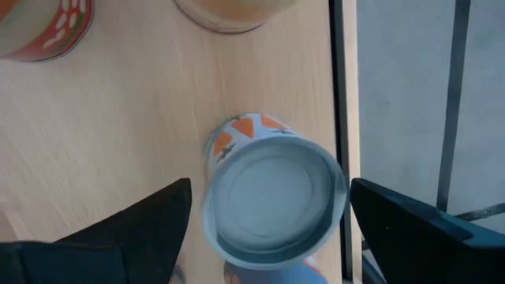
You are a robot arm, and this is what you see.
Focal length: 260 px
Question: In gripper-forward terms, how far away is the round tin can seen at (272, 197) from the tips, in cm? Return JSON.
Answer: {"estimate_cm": 1.1}

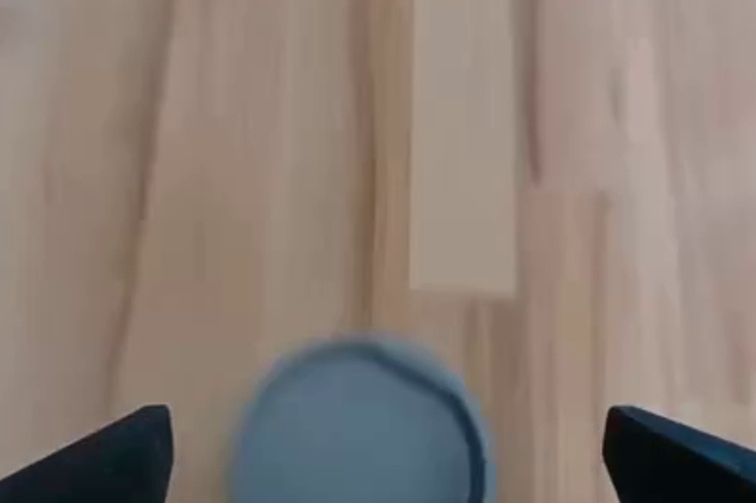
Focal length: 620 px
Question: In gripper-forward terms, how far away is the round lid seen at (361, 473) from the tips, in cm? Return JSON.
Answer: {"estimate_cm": 3.2}

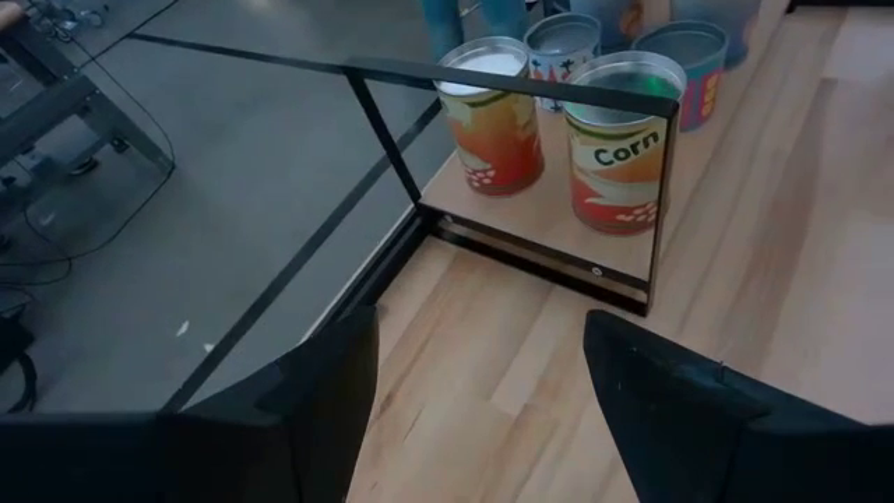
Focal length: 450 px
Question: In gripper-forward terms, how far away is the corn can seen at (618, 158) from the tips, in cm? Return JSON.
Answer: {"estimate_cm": 16.7}

